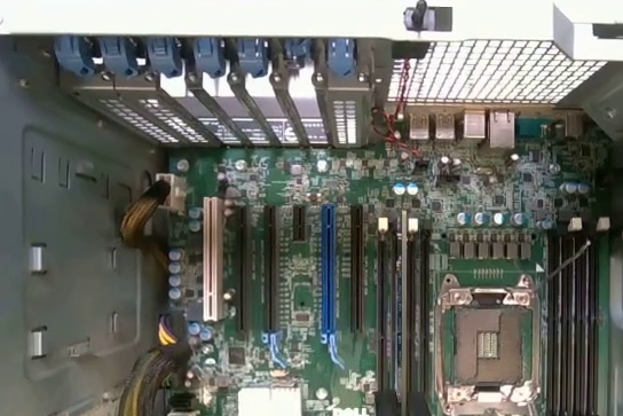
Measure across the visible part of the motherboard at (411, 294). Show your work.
Real span: about 32.0 cm
Opposite edges: (169, 299), (607, 290)
Span in pixels = sqrt((607 - 169)^2 + (299 - 290)^2) = 438 px
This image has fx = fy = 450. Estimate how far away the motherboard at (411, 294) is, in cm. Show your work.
Depth = focal length * real span / span in pixels = 450 * 32.0 / 438 = 32.9 cm
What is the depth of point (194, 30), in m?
0.174
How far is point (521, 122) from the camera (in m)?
0.315
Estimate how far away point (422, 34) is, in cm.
17.8
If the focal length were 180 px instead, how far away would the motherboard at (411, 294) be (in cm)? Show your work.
Depth = focal length * real span / span in pixels = 180 * 32.0 / 438 = 13.2 cm
